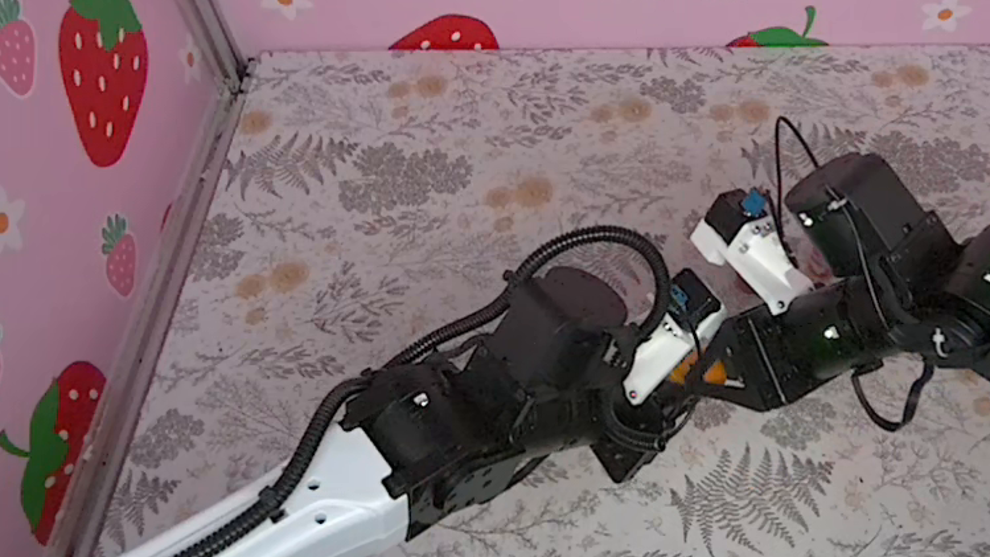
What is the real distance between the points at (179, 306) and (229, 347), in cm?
8.1
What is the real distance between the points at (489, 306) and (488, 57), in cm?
70.5
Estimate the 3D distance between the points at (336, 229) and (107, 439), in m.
0.30
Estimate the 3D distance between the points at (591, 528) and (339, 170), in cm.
51.6
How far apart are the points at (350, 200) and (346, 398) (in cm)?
59.4
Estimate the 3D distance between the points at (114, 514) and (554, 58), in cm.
69.1
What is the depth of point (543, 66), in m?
1.24
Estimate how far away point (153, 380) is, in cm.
96.7
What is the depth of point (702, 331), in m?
0.66
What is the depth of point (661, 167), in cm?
113.4
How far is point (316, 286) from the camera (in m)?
1.03
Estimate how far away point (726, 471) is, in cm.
90.2
